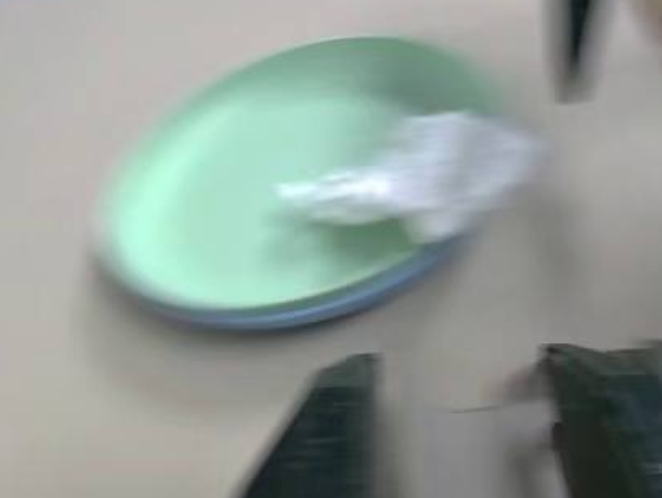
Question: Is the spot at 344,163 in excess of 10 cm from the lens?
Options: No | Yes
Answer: Yes

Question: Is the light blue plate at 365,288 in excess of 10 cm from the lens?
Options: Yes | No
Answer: Yes

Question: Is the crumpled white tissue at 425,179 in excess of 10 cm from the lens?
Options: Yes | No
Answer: Yes

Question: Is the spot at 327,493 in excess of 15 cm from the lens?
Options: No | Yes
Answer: No

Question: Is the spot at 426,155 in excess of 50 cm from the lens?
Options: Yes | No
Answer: No

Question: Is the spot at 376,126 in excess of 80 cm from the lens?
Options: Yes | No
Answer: No

